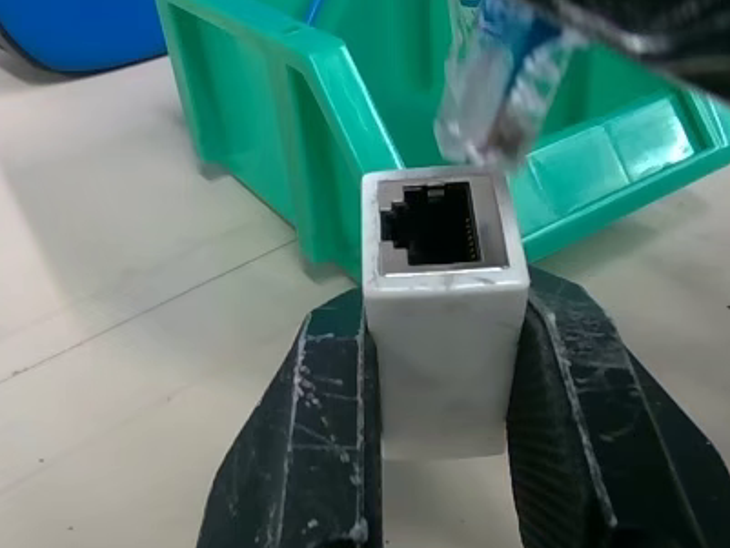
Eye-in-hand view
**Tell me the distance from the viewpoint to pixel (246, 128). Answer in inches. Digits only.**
9.1

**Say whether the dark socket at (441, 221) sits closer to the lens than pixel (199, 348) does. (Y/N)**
Y

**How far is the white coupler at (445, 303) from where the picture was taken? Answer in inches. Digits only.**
3.1

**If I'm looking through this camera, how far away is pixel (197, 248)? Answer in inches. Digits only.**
8.9

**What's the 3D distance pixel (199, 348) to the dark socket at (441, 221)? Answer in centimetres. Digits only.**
11.3

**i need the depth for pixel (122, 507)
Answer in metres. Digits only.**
0.144

